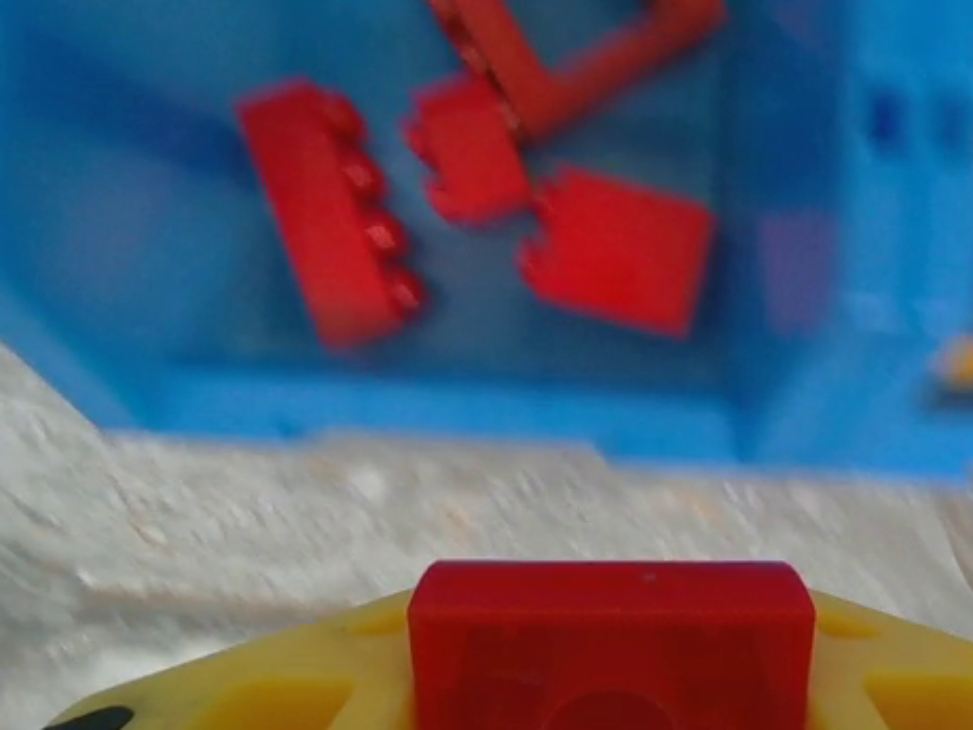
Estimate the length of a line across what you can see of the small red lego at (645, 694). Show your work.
Real span: about 3.2 cm
Edge pixels: (413, 694), (809, 694)
Span in pixels = 809 - 413 = 396 px
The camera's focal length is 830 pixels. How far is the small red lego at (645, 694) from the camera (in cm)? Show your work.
Depth = focal length * real span / span in pixels = 830 * 3.2 / 396 = 6.7 cm
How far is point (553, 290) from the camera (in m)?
0.20
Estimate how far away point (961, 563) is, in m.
0.24
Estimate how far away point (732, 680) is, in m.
0.07
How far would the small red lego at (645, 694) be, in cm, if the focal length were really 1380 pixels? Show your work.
Depth = focal length * real span / span in pixels = 1380 * 3.2 / 396 = 11.2 cm
